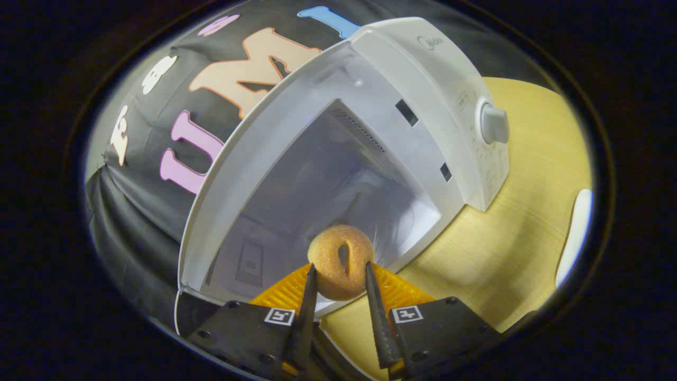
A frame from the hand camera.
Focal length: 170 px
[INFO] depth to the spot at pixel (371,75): 3 in
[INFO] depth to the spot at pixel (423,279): 7 in
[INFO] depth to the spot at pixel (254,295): 7 in
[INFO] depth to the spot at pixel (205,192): 3 in
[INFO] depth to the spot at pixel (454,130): 4 in
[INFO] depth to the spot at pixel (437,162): 5 in
